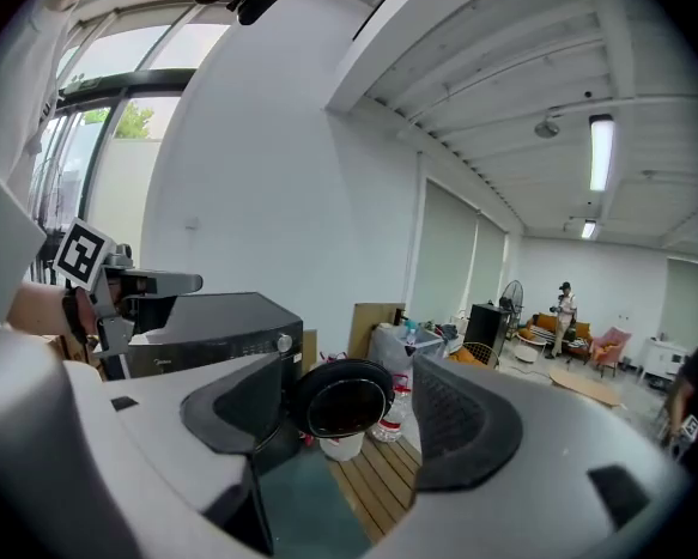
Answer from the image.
Input: I want to know how far the machine @ <214, 322> is from the camera. (Unit: cm) Number only.
Output: 53.4
Input: What's the distance to the surface at <189, 243> from the camera position (cm)? Number only.
Output: 96.7
Input: Which is nearest the camera out of the surface at <194, 267> and the surface at <368, 193>?
Output: surface at <194, 267>
